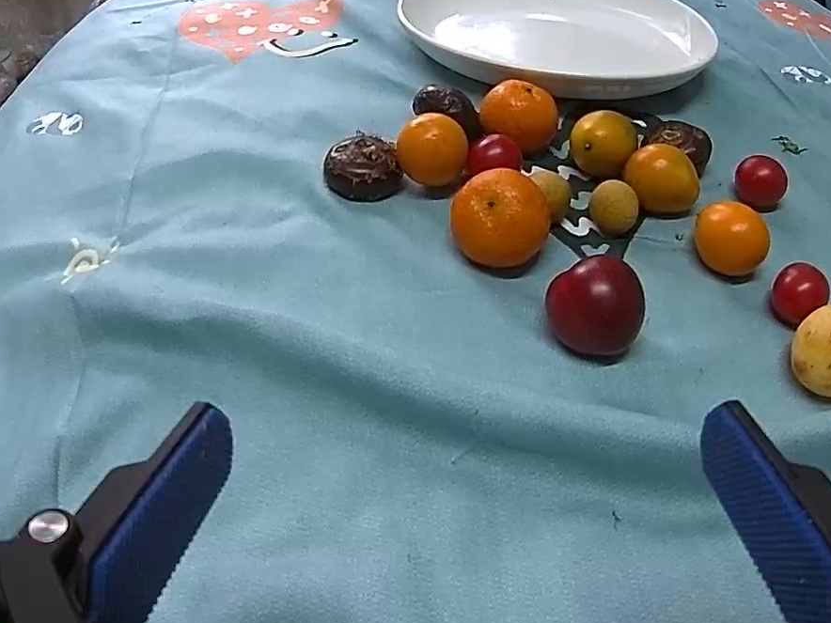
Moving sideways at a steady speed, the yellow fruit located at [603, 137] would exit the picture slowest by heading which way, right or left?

Left.

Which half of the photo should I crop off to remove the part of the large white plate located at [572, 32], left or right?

Right.

